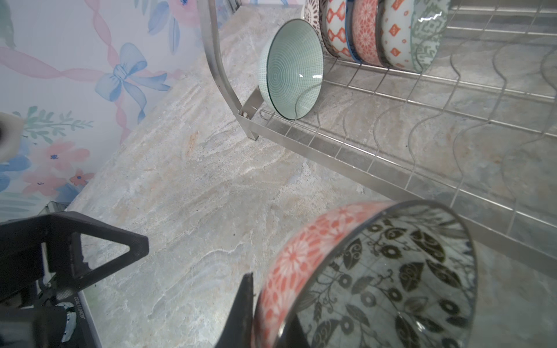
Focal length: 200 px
Operator: the camera and the surface at (404, 90) less than 20 cm apart?
[A] No
[B] Yes
Robot: [A]
Operator: Not the pixel distance, the real one: how far is the surface at (127, 290) from the surface at (404, 90)?
[A] 33.0 cm
[B] 51.3 cm
Robot: [B]
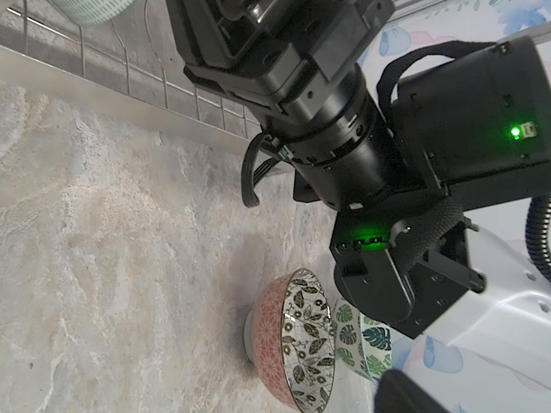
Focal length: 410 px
Operator: the camera and the surface at (187, 348) less than 20 cm apart?
[A] Yes
[B] No
Robot: [B]
Operator: Not the pixel distance, the real one: how far is the surface at (141, 251) from the surface at (338, 205)?
[A] 14.6 cm
[B] 10.0 cm
Robot: [A]
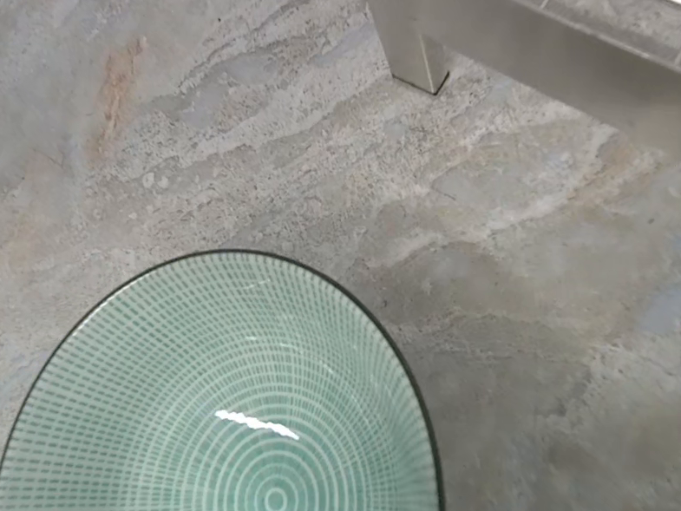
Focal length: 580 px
Operator: the camera and the surface at (330, 289) less than 20 cm apart?
[A] Yes
[B] No
Robot: [A]
Operator: Not the pixel distance, the real one: how far is the surface at (147, 507) from the surface at (501, 142)?
[A] 69.7 cm
[B] 33.1 cm
[C] 7.5 cm
[D] 15.8 cm
Robot: [D]
